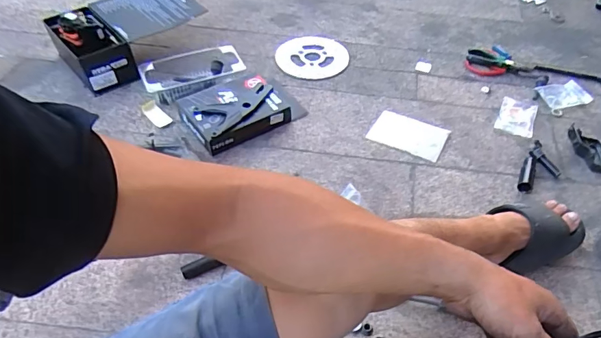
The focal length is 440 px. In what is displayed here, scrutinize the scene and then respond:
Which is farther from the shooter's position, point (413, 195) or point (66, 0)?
point (66, 0)

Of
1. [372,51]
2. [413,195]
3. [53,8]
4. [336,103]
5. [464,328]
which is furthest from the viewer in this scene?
[53,8]

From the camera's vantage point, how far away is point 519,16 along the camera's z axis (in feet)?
3.917

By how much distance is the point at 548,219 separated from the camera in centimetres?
65.0

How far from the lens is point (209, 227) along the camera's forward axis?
0.319m

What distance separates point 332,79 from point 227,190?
2.422ft

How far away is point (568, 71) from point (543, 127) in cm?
24.8

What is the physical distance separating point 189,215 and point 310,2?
104.6 centimetres

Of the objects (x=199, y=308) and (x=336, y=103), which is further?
(x=336, y=103)

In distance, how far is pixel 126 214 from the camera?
0.275 m

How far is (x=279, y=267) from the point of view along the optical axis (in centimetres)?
33.8

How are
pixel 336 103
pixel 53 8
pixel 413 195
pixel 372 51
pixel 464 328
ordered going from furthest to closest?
pixel 53 8 → pixel 372 51 → pixel 336 103 → pixel 413 195 → pixel 464 328

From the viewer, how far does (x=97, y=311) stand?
26.14 inches

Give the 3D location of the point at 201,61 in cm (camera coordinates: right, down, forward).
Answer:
(-20.8, -22.7, 101.4)

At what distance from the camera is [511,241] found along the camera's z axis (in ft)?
2.035

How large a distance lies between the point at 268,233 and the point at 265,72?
2.536ft

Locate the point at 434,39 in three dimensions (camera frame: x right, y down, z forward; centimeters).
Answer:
(34.2, -32.6, 112.4)

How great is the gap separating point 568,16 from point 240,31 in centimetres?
90.4

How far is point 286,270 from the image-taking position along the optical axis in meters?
0.339

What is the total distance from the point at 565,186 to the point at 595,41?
560mm

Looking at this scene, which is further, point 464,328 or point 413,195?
point 413,195

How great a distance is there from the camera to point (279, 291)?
352 mm

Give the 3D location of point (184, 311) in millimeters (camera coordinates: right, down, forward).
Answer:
(-102, 127, 400)
